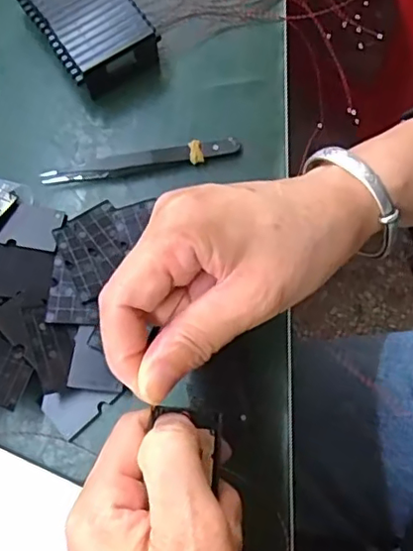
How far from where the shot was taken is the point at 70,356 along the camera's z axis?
30.8 centimetres

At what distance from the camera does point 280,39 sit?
373 mm

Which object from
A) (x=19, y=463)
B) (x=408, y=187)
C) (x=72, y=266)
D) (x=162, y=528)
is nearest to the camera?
(x=162, y=528)

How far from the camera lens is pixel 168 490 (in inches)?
8.06

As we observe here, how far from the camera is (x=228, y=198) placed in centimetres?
23.6

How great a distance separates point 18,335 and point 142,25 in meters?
0.196

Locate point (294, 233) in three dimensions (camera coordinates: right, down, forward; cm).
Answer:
(3.6, -1.7, 23.6)

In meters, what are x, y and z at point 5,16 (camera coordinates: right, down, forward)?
(-0.137, -0.176, 0.392)

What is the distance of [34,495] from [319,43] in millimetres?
332

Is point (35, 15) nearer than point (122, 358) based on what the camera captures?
No

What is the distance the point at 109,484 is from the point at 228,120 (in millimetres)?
226

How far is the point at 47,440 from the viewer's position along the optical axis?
0.305 m

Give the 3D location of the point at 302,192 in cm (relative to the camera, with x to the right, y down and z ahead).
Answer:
(4.0, -3.5, 24.5)

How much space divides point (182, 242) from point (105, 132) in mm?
160

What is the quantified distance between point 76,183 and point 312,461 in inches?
10.50

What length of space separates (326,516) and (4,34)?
41.4cm

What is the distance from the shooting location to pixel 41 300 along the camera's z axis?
12.51 inches

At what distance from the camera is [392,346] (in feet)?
1.617

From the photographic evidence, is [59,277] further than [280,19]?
No

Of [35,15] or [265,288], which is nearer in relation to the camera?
[265,288]

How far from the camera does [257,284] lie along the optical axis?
23.5cm

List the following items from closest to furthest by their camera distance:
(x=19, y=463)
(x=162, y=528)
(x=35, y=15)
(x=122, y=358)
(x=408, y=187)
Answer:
(x=162, y=528), (x=122, y=358), (x=408, y=187), (x=19, y=463), (x=35, y=15)

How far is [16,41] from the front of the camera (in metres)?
0.387
